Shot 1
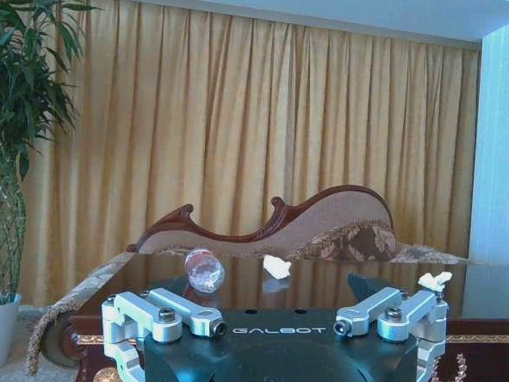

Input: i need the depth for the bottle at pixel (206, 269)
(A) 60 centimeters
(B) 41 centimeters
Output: A
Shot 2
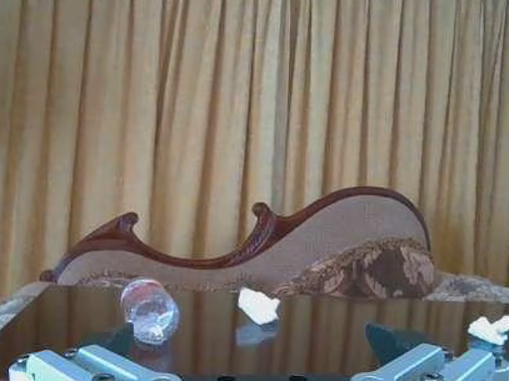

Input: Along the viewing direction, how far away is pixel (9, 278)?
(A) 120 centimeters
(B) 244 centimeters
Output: B
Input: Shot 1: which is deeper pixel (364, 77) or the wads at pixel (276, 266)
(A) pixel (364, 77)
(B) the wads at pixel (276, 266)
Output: A
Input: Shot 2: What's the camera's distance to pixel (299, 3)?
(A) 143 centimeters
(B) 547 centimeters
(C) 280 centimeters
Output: C
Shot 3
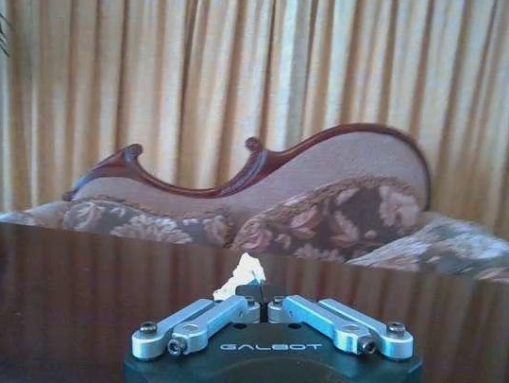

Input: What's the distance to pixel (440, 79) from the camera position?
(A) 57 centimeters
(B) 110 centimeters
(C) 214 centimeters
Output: C
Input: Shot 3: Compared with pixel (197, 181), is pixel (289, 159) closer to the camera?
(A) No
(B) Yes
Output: B
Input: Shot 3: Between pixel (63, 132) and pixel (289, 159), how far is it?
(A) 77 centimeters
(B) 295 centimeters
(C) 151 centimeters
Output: C
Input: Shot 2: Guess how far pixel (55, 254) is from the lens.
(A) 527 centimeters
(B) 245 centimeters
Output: B
